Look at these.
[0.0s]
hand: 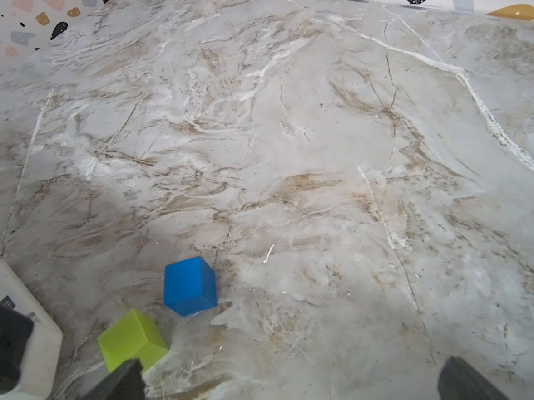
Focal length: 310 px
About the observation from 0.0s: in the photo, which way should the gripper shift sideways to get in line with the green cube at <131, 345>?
left
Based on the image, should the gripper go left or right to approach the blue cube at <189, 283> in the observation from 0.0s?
left
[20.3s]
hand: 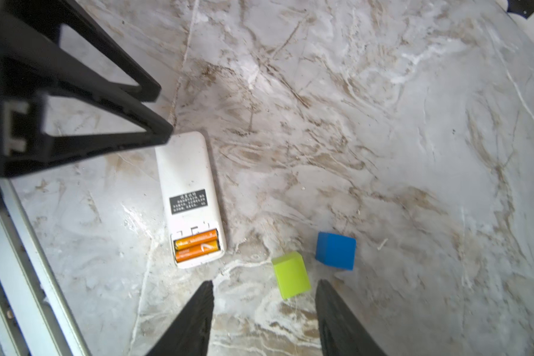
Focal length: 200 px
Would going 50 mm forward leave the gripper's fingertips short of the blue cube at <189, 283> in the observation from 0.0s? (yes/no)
Yes.
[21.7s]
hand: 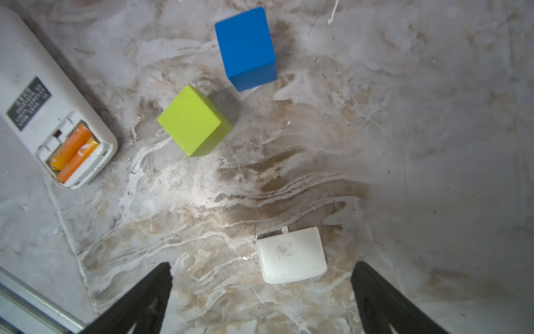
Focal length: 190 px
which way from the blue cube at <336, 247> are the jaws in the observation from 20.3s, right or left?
left
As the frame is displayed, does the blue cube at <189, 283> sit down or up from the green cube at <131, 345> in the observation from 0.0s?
up
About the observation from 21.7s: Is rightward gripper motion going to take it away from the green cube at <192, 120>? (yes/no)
Yes.
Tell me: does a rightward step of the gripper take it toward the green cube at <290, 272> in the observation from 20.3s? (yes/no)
Yes.
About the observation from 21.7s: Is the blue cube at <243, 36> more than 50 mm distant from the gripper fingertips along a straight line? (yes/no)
Yes.
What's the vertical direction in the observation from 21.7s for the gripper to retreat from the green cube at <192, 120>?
down
